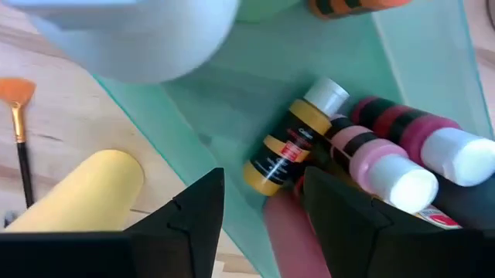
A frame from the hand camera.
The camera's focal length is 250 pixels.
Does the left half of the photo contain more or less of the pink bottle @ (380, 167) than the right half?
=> Less
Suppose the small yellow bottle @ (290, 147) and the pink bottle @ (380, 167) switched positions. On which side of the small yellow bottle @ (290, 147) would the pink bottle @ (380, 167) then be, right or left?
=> Left
